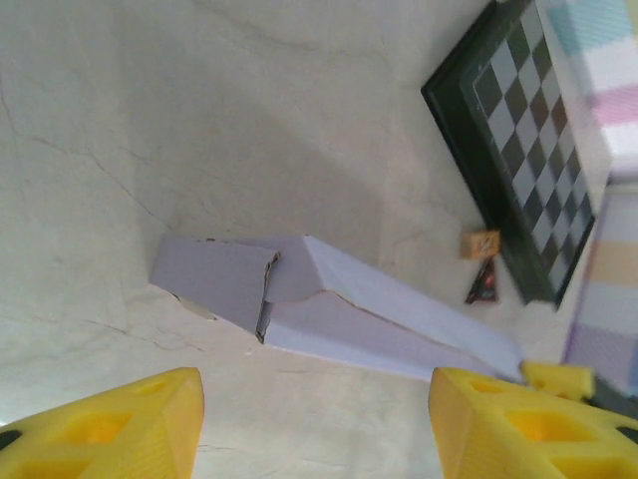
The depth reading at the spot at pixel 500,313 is 20.1in.
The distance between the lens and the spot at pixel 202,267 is 7.2in.
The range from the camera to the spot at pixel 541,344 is 23.5in.
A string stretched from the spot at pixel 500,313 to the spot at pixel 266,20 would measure 17.4in.
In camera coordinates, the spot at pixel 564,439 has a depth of 2.6in.
